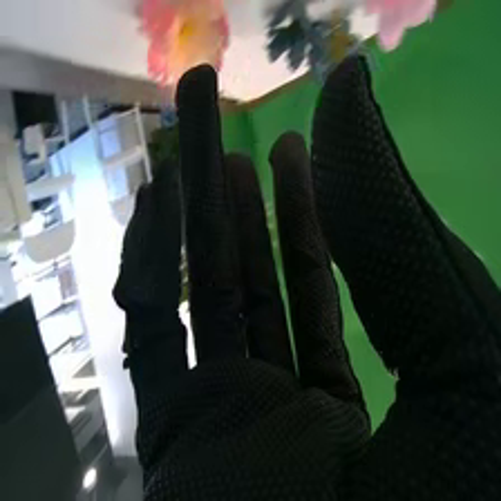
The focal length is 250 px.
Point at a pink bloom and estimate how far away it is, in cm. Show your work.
Pixel: (184, 34)
Edges: (150, 43), (227, 43)
Apparent size = 227 - 150 = 77 px
True size ~ 3.7 cm
Depth = focal length * true size / apparent size = 250 * 3.7 / 77 = 12.0 cm
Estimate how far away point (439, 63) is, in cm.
99.8
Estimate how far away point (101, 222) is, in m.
2.707
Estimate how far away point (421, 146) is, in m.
1.051
